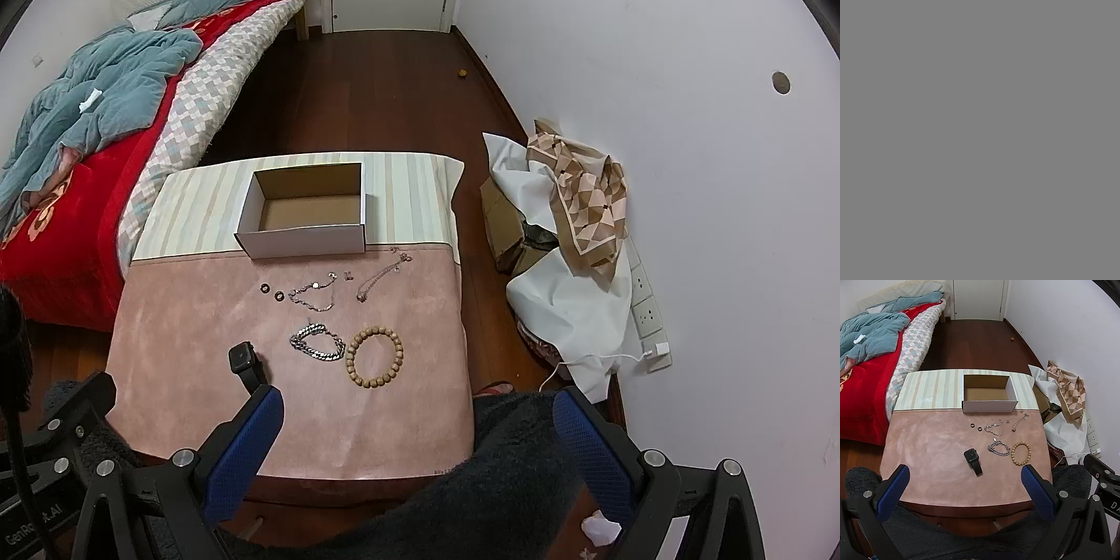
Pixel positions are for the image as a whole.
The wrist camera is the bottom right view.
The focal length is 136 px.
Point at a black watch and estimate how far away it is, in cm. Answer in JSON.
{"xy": [972, 457], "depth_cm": 35.2}
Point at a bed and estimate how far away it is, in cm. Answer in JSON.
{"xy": [853, 375], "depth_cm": 50.7}
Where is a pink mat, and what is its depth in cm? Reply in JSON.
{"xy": [930, 452], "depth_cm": 40.4}
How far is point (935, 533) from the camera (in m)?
0.25
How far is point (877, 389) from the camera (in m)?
0.45
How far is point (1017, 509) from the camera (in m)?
0.33
